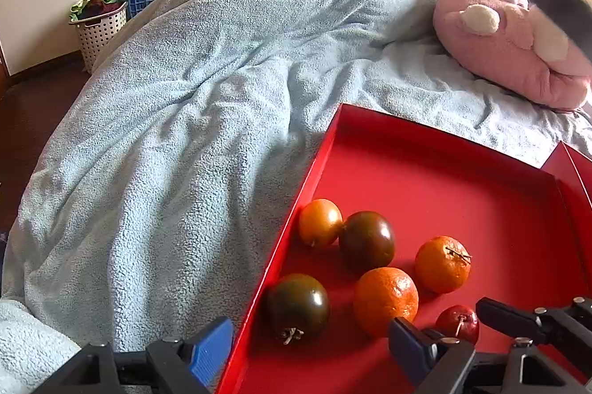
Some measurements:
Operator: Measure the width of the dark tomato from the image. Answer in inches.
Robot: Around 1.3 in across.
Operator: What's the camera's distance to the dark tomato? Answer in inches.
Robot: Looks like 6.9 in.
